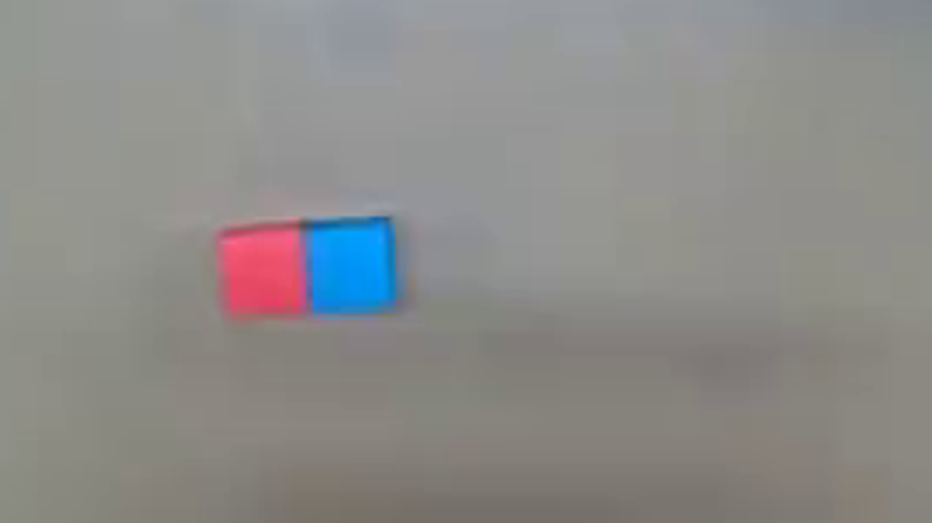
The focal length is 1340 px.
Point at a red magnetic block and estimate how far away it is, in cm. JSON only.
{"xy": [263, 256], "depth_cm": 56.9}
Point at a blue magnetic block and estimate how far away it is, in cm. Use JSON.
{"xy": [349, 249], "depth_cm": 55.5}
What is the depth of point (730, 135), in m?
0.576
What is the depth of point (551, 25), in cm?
56.7
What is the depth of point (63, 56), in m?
0.569
